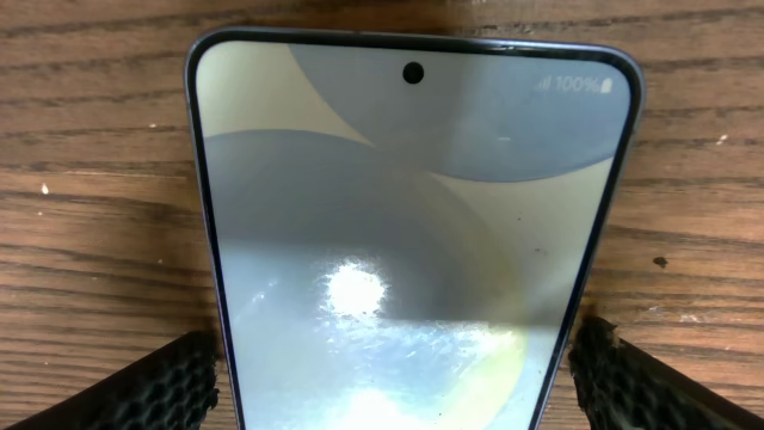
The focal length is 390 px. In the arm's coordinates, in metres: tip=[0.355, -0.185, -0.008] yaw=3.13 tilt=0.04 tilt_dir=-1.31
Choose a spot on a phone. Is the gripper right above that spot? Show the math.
Phone: pixel (406, 215)
Going straight down, the gripper lands at: (379, 353)
Gap right in the image ≈ 0.006 m
Gap up in the image ≈ 0.038 m
Image right, in the arm's axes = (cos(yaw), sin(yaw)) = (cos(3.13), sin(3.13)) = (-1.000, 0.012)
Image up, in the arm's axes = (-sin(yaw), cos(yaw)) = (-0.012, -1.000)
Move = gap right × image right + gap up × image up = 0.006 × (-1.000, 0.012) + 0.038 × (-0.012, -1.000) = (-0.006, -0.038) m
New position = tip + move = (0.355, -0.185) + (-0.006, -0.038) = (0.349, -0.223) m
Length of the move = √((-0.006)² + (-0.038)²) = 0.038 m
Lined up (within 0.02 m)? 0.038 ≥ 0.02, so no
